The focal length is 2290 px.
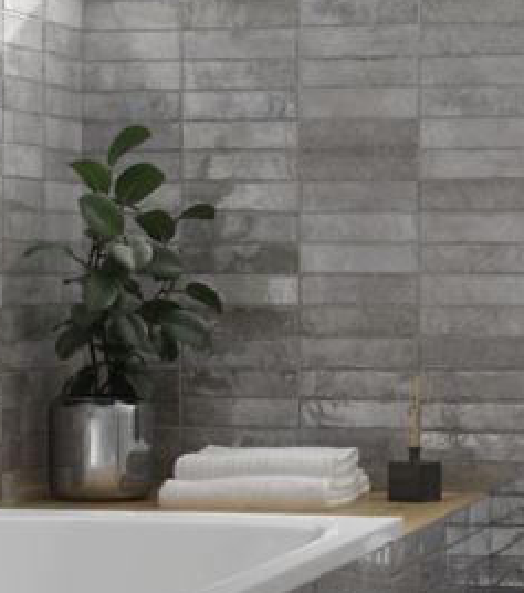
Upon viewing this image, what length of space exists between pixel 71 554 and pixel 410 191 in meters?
1.19

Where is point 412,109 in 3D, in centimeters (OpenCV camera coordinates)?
(32, -40, 489)

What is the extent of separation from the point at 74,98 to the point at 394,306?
2.77 feet

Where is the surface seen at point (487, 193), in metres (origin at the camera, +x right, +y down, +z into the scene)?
(0.48, -0.22, 4.86)

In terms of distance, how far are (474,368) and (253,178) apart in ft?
2.07

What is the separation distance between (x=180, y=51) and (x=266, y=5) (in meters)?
0.22

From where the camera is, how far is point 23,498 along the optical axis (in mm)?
4731

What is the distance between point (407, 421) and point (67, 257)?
0.81m

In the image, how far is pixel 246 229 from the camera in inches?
196

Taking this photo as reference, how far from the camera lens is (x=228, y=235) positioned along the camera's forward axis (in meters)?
4.99

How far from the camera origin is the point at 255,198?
4.97 metres

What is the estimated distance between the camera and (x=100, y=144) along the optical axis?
5.06m

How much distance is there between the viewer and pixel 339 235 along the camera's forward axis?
16.2 feet

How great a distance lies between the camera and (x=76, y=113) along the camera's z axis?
16.6 ft

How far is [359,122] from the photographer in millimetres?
4916

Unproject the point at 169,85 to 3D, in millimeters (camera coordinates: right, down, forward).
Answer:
(-203, -463, 5018)

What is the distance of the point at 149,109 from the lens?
5030mm

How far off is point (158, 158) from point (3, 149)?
0.50 m
